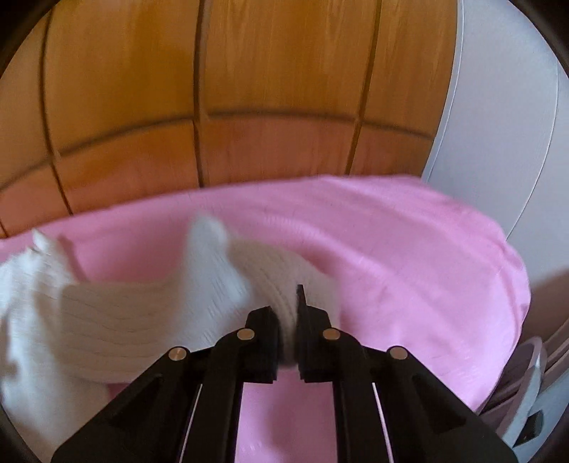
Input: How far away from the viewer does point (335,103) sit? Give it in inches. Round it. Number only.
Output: 16
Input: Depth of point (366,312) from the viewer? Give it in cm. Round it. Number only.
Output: 21
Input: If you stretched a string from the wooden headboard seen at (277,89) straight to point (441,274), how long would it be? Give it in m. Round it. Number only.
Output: 0.42
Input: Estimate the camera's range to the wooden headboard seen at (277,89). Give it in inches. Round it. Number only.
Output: 14
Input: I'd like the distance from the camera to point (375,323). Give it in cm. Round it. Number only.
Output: 20
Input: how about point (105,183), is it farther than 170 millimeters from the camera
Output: yes
